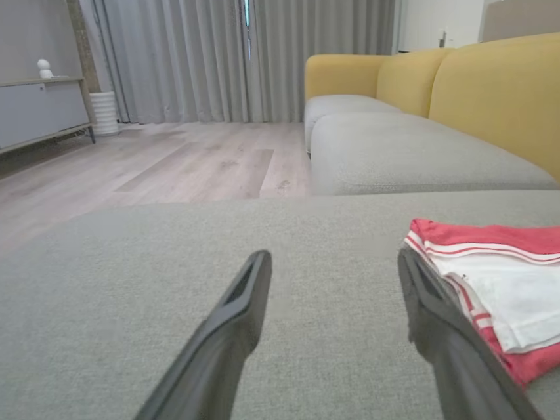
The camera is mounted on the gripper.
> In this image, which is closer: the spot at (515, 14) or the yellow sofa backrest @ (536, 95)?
The yellow sofa backrest @ (536, 95)
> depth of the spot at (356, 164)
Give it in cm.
~75.4cm
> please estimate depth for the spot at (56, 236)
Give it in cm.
~42.0cm
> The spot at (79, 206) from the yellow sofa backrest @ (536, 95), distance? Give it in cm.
~177.3cm
